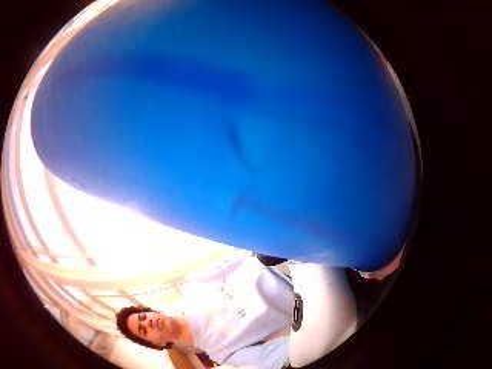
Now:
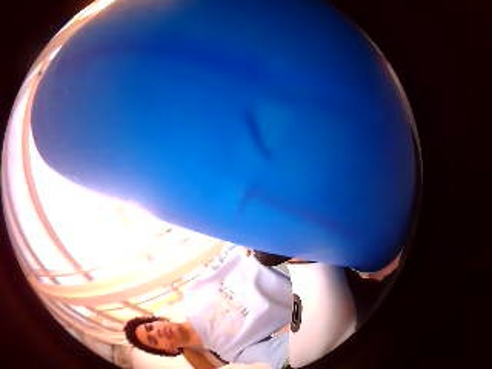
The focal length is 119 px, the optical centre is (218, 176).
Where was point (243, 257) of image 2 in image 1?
[248, 259]
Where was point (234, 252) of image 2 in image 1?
[240, 255]
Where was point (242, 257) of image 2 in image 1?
[246, 259]
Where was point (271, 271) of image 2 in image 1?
[273, 273]
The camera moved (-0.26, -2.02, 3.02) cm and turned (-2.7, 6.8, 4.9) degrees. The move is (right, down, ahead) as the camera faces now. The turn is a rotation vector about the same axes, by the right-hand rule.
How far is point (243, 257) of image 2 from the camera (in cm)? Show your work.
In image 1: (248, 259)
Lens distortion: too large to triangulate
Estimated depth ~ 41.5 cm
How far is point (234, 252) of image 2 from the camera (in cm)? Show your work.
In image 1: (240, 255)
Lens distortion: too large to triangulate
Estimated depth ~ 45.7 cm
